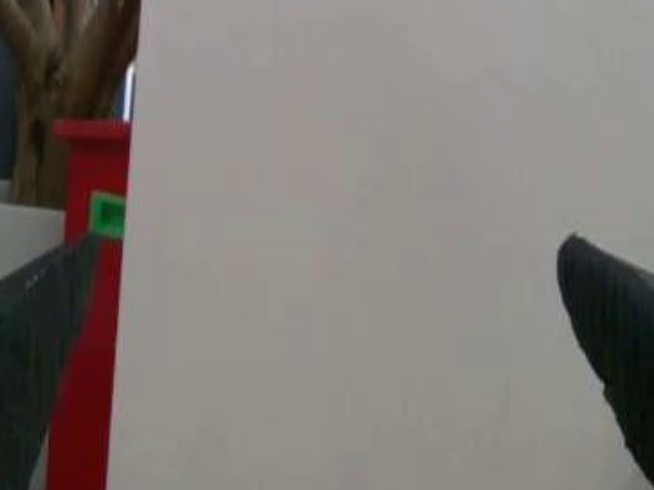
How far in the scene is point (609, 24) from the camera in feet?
1.445

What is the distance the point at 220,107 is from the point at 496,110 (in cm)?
22.8

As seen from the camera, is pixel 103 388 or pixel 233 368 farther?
pixel 103 388

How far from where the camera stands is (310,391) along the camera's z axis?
493 mm

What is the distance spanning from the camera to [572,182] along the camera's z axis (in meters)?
0.448

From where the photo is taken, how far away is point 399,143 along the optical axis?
0.474 metres

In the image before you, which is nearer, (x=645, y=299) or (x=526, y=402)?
(x=645, y=299)

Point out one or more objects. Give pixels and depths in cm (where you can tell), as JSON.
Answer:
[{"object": "red post", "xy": [89, 357]}, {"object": "potted plant", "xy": [13, 15], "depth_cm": 89.8}]

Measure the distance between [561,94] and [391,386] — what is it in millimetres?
211

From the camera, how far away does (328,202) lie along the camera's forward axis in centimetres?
48.8

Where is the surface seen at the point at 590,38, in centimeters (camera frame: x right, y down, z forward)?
(19.2, -11.3, 44.4)

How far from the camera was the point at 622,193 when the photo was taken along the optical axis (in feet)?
1.446

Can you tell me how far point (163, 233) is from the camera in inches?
20.48

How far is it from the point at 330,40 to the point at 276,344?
0.647 feet

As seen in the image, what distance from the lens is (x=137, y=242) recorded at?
525 millimetres

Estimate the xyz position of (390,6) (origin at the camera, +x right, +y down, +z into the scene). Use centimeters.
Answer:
(5.0, -14.3, 47.5)

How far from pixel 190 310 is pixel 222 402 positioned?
6.8 centimetres
